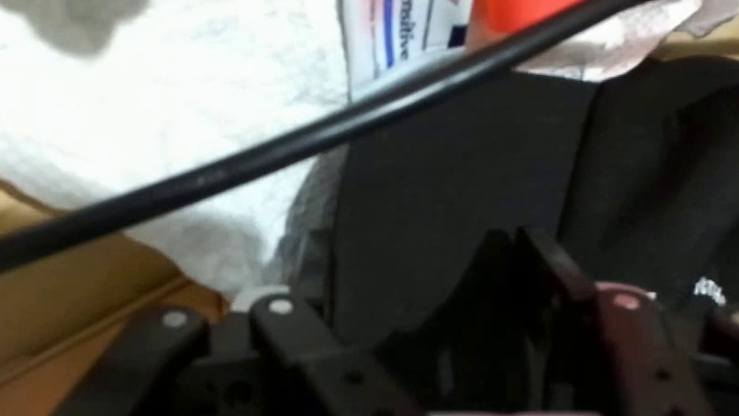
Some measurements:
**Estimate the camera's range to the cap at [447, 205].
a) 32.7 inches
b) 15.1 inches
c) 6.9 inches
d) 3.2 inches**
c) 6.9 inches

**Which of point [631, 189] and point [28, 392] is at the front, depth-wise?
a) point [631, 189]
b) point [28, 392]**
b) point [28, 392]

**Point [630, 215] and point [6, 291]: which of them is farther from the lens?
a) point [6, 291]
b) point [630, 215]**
b) point [630, 215]

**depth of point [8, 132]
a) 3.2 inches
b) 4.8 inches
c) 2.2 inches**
b) 4.8 inches

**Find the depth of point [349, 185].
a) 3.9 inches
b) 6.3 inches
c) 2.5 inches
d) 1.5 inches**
b) 6.3 inches

